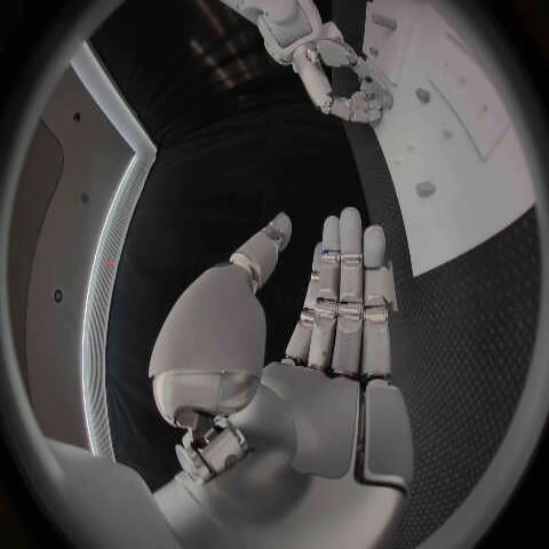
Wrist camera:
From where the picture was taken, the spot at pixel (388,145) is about 21.4 cm away.
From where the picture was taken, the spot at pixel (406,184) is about 18.7 cm away.
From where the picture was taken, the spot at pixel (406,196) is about 19.3 cm away.
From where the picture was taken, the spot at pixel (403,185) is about 19.8 cm away.
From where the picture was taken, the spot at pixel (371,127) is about 26.7 cm away.
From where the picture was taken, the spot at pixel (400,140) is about 17.3 cm away.
